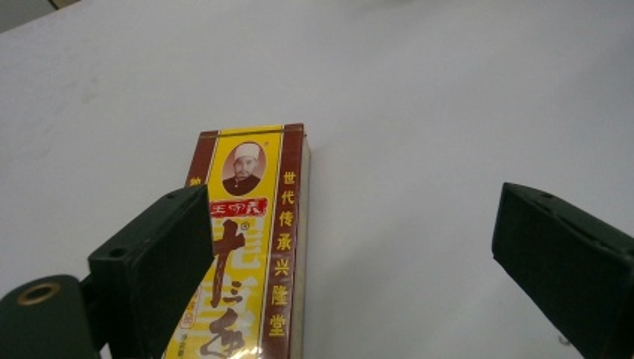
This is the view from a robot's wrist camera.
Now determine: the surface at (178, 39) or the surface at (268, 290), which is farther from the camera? surface at (178, 39)
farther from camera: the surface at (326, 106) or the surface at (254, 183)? surface at (326, 106)
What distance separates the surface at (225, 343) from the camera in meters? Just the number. 0.118
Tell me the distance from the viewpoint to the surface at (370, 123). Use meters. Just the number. 0.197
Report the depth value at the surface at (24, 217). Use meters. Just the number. 0.195
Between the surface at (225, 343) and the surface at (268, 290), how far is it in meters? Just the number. 0.024
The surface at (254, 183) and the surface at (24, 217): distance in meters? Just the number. 0.153
